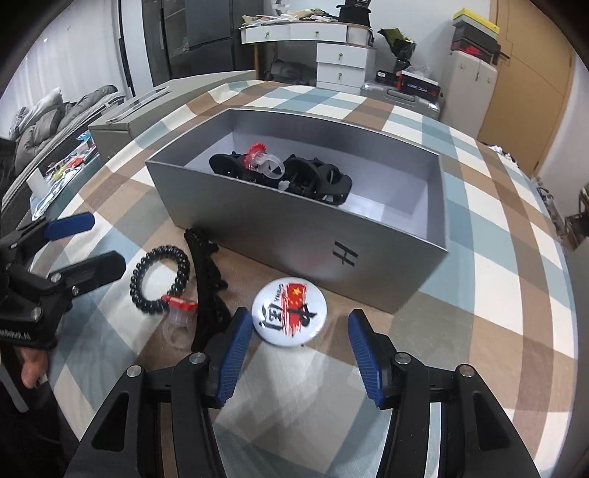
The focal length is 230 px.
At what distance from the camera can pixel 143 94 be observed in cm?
41.7

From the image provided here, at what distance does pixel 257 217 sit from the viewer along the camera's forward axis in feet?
0.37

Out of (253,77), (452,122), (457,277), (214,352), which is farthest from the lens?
(452,122)

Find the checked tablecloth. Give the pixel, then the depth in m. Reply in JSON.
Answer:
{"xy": [497, 257], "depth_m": 0.157}

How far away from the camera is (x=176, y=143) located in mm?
136

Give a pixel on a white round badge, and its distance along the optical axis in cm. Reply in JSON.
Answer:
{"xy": [289, 314], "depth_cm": 12.0}

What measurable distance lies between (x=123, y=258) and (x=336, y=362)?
13.9 cm

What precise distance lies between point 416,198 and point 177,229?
19.6 cm

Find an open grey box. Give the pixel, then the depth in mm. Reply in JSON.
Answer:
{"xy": [279, 235], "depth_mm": 116}

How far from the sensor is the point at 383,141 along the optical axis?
0.464ft

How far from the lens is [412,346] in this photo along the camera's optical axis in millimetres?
117

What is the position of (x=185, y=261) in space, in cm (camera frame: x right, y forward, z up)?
(-7.9, 14.0, -0.4)

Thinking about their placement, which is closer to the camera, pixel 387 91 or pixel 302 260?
pixel 302 260

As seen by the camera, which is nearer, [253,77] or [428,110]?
[253,77]

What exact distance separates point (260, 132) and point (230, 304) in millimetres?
147

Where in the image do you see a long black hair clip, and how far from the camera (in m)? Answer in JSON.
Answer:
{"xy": [208, 283], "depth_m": 0.127}

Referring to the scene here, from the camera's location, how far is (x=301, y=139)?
169 mm

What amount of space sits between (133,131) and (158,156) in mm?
278

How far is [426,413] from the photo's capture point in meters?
0.04

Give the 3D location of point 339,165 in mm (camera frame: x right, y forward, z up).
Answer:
(31, 173, 74)

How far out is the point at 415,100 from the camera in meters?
0.91
